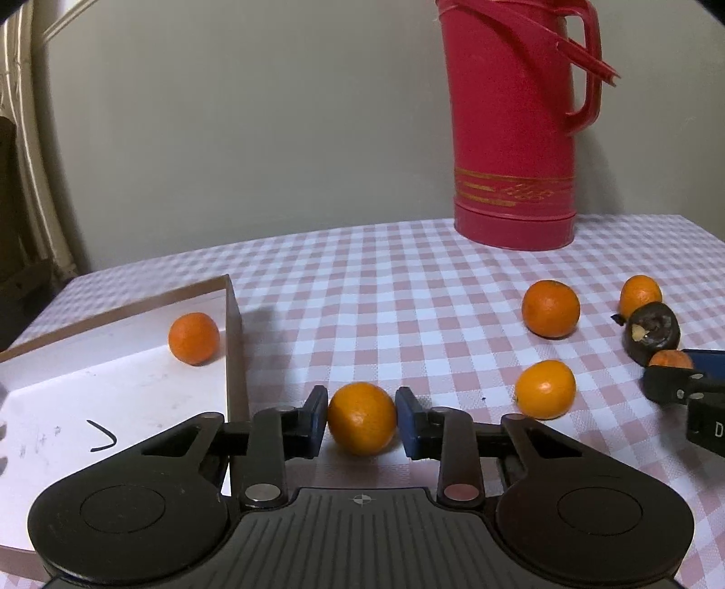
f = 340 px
**Can you tell how far the point at 249,371 is from the camera?**
about 8.7in

**Can you tell how far the point at 412,42 is from the camera?**
about 13.3in

**Can you tell how far the point at 551,353 is from the camera?**
about 7.7in

**Can you tell how far the point at 324,251 is from the camera?**
about 15.0in

